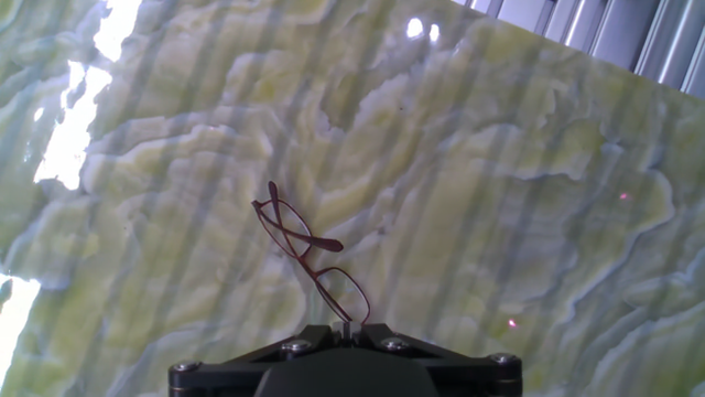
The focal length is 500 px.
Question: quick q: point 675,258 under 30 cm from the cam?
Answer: No.

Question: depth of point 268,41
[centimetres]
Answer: ~38.7 cm.

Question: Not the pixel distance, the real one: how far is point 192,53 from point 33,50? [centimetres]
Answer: ~12.2 cm.

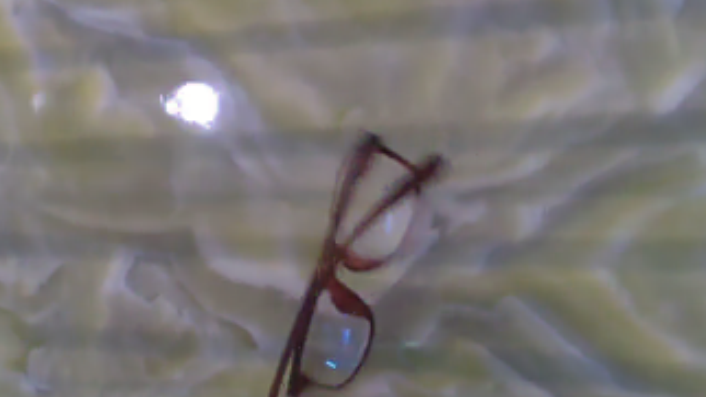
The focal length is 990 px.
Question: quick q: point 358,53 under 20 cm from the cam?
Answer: No.

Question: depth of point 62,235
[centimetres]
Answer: ~40.7 cm.

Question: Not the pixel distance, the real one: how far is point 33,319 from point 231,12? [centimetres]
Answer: ~15.8 cm.

